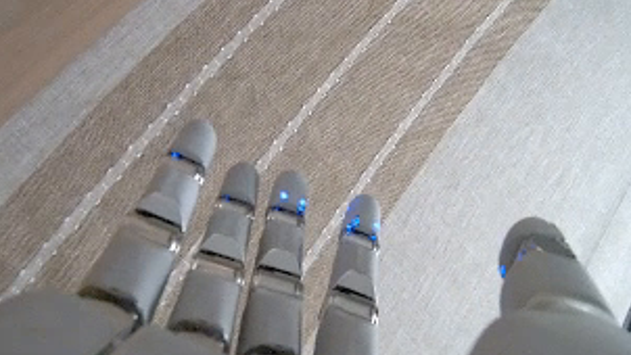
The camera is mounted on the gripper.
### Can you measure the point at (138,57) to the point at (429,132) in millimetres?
365 millimetres

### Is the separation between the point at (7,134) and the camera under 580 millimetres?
Yes

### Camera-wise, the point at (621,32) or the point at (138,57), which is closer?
The point at (138,57)

